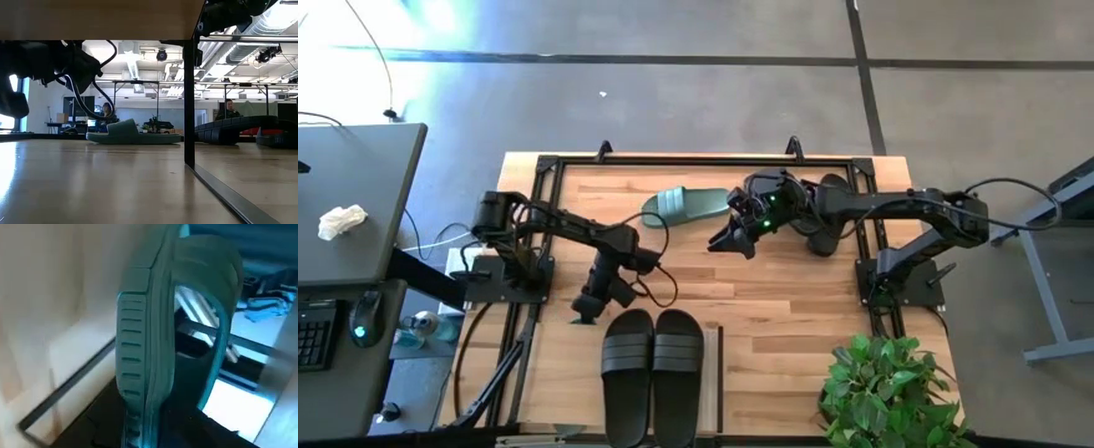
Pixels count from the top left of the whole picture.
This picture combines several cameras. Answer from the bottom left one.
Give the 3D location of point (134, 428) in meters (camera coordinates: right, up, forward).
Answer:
(-0.004, -0.028, 0.085)

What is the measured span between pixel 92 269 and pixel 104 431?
17.1 centimetres

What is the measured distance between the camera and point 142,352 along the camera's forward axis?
0.277ft

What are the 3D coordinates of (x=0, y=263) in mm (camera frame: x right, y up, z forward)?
(-78, 38, 141)

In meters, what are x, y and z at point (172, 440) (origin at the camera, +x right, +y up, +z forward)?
(0.006, -0.026, 0.071)

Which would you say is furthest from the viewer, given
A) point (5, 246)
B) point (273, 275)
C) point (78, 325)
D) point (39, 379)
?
point (273, 275)

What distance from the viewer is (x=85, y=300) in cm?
22.0

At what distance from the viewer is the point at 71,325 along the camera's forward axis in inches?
8.49

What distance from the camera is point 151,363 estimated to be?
84 mm

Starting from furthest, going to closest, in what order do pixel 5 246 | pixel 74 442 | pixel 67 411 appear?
1. pixel 67 411
2. pixel 5 246
3. pixel 74 442

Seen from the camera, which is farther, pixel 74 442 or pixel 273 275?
pixel 273 275

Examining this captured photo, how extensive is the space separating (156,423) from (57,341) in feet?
0.470

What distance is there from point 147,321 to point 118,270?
0.175 meters

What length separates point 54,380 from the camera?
21.9cm

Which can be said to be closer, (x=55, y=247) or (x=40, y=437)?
(x=55, y=247)

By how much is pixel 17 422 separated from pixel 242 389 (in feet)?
0.802

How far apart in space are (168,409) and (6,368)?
0.129 meters

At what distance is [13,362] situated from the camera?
0.563 ft

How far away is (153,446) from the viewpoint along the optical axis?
8.5 centimetres

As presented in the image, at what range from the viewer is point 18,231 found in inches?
5.69

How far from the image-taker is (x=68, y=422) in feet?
0.855

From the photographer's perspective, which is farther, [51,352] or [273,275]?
[273,275]

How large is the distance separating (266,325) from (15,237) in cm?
48.7
